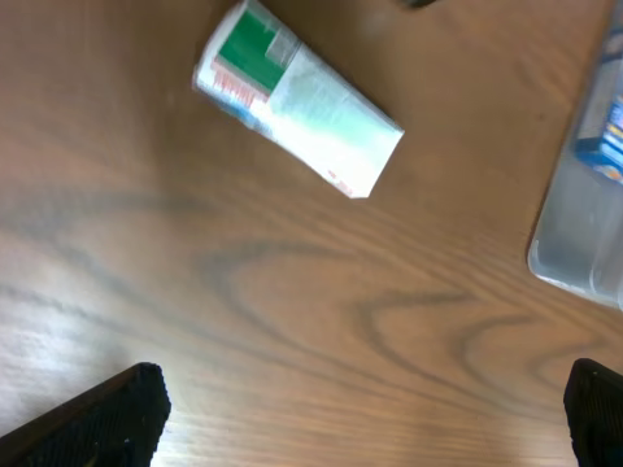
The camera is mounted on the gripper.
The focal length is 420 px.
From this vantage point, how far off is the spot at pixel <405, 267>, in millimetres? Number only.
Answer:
311
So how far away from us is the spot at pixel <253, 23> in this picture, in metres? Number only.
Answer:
0.228
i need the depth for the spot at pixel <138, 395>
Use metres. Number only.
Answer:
0.089
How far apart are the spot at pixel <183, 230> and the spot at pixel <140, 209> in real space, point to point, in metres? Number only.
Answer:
0.026
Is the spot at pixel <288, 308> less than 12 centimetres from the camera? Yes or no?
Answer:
no
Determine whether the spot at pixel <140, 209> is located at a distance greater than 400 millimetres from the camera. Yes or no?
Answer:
no
